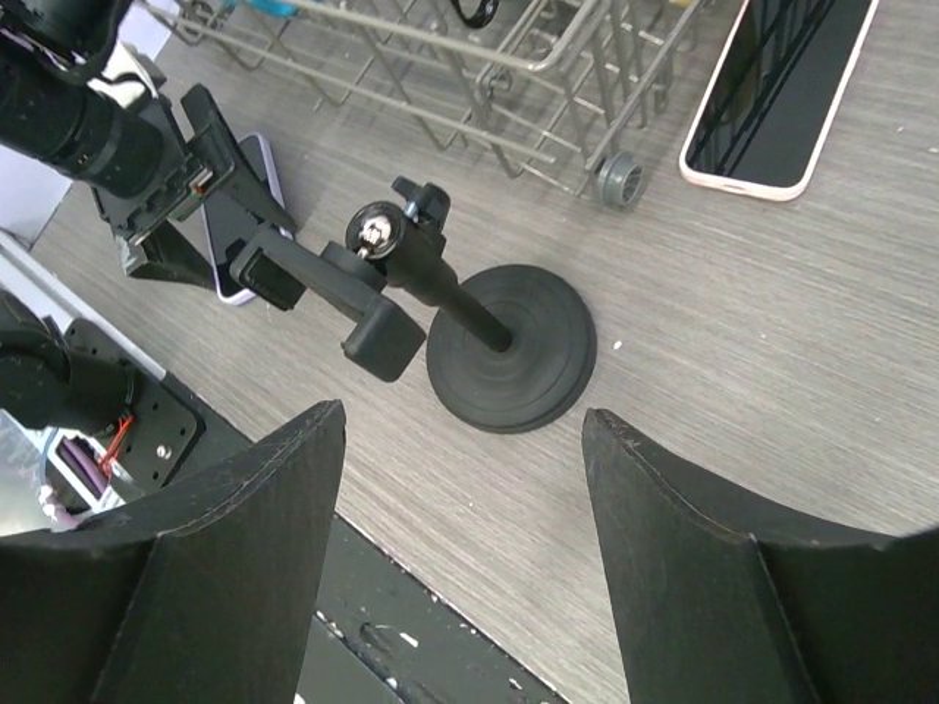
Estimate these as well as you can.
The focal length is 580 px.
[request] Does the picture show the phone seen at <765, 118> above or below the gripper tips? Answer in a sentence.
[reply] The phone seen at <765, 118> appears above the gripper tips in the picture.
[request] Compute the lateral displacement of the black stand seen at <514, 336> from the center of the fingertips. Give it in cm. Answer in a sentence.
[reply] The off-center distance of the black stand seen at <514, 336> from the gripper centerline is 2.8 cm right.
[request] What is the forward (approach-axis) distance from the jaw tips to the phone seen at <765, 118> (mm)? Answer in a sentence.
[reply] Depth-wise, along the approach, the phone seen at <765, 118> lies in front of the fingers by 252 mm.
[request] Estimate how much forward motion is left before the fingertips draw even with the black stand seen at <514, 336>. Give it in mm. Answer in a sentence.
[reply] Measured along the approach axis, the fingertips are short of the black stand seen at <514, 336> by 155 mm.
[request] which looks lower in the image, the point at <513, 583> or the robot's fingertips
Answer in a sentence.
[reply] The point at <513, 583> is lower in the image.
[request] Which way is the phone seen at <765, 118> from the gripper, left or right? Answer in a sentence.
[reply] Relative to the end effector, the phone seen at <765, 118> falls on the right.
